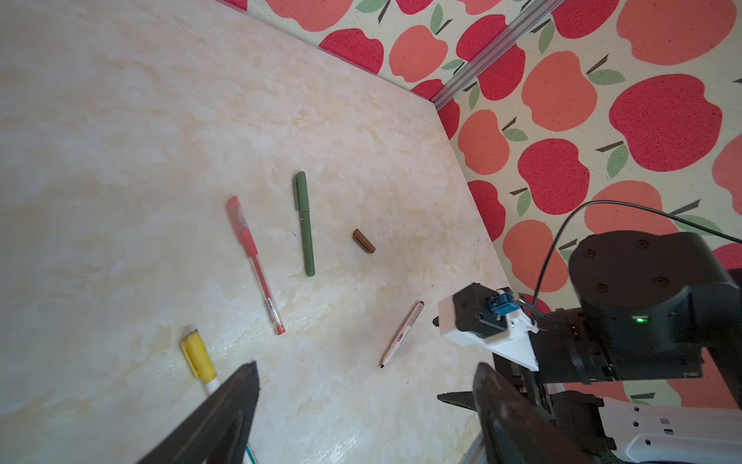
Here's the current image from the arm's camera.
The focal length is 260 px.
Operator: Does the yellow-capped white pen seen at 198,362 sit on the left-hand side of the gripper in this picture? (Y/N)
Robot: Y.
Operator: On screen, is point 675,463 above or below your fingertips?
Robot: Below.
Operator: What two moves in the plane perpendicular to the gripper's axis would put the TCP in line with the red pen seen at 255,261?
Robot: Left 0.121 meters, down 0.071 meters.
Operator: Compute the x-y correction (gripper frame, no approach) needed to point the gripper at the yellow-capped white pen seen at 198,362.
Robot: Left 0.142 meters, down 0.107 meters.
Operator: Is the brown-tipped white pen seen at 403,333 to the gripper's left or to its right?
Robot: Right.
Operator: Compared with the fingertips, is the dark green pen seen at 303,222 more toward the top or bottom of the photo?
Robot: Top.
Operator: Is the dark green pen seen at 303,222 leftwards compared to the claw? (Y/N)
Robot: Y.
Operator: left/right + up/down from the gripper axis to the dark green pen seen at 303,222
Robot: Left 0.082 meters, down 0.061 meters.
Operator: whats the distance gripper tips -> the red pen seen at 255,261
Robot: 0.224 meters.
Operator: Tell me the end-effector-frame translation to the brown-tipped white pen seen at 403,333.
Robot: Right 0.054 meters, down 0.212 meters, forward 0.208 meters.
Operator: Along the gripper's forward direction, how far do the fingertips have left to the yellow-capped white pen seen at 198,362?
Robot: 0.085 meters.
